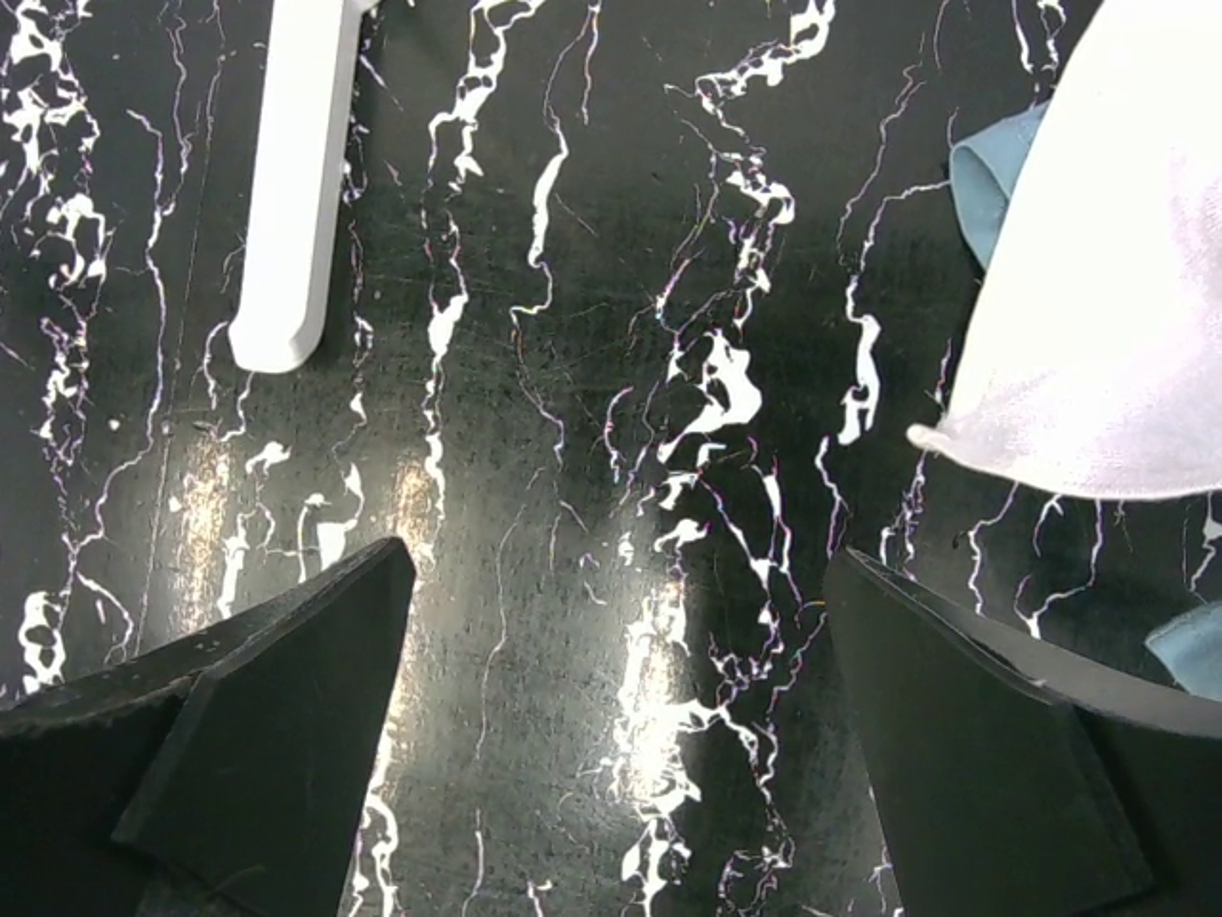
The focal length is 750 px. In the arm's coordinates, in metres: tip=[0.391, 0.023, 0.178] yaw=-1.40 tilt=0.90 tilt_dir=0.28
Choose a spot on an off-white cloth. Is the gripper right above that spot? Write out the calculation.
Off-white cloth: pixel (1089, 383)
Spot straight below the gripper: (668, 520)
Error right in the picture ≈ 0.135 m
Error up in the picture ≈ 0.046 m
Picture right, in the arm's axes = (cos(yaw), sin(yaw)) = (cos(-1.40), sin(-1.40)) = (0.170, -0.985)
Picture up, in the arm's axes = (-sin(yaw), cos(yaw)) = (0.985, 0.170)
Move = error right × picture right + error up × picture up = 0.135 × (0.170, -0.985) + 0.046 × (0.985, 0.170) = (0.068, -0.125) m
New position = tip + move = (0.391, 0.023) + (0.068, -0.125) = (0.459, -0.102) m
Distance to move = √(0.068² + (-0.125)²) = 0.142 m
Lined up (within 0.02 m)? 0.142 ≥ 0.02, so no
